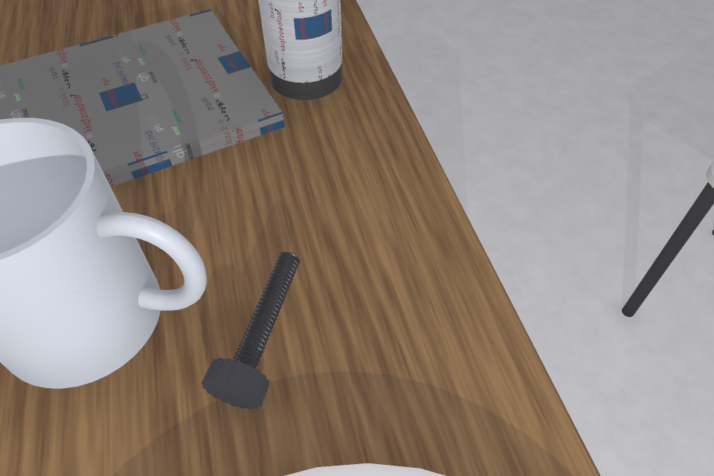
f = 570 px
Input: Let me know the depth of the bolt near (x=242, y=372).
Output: 252 mm.
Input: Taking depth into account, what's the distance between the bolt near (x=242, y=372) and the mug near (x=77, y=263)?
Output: 82 mm.
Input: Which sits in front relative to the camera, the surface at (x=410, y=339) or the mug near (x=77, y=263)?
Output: The mug near (x=77, y=263).
